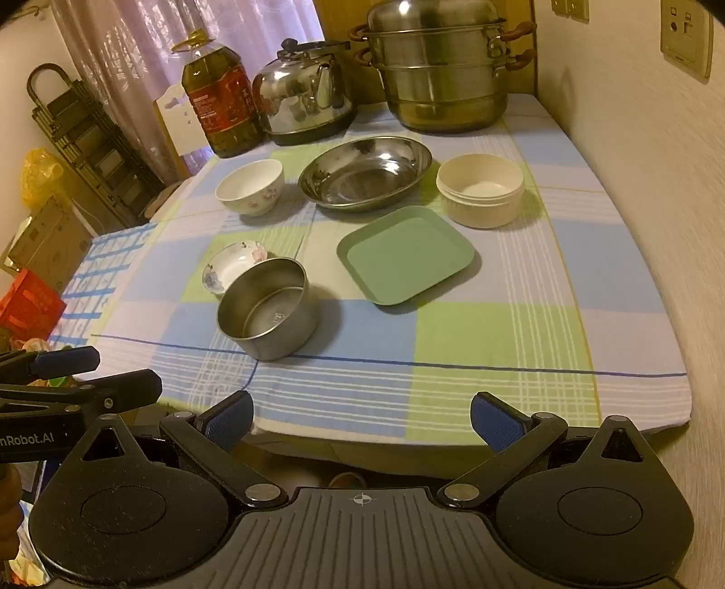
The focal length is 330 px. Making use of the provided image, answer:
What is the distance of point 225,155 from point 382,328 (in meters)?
0.689

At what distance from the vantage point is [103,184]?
1.683m

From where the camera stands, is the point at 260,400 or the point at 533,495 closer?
the point at 533,495

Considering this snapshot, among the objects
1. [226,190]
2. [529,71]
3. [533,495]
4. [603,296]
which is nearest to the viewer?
[533,495]

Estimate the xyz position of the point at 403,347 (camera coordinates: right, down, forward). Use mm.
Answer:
(42, 33, 332)

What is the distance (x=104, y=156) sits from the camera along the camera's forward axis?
168.6 centimetres

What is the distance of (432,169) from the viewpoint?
511 millimetres

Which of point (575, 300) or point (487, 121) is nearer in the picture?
point (575, 300)

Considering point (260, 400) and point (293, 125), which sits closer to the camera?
point (260, 400)

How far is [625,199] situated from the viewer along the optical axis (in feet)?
1.160

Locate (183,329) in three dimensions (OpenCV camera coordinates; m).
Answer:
(-0.246, 0.021, 0.426)

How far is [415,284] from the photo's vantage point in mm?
374

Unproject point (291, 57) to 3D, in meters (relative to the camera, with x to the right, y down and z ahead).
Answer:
(-0.154, -0.567, 0.582)

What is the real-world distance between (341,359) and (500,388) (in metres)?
0.158

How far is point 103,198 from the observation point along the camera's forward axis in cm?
167.8

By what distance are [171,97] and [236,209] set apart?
4.684 ft

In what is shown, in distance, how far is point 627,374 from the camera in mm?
248

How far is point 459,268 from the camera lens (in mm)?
364

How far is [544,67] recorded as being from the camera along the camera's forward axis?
0.547 m

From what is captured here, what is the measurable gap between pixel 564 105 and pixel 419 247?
498 mm

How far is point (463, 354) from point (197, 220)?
21.92 inches

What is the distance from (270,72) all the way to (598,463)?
0.830 m

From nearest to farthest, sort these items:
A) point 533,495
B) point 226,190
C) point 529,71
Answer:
point 533,495 → point 226,190 → point 529,71
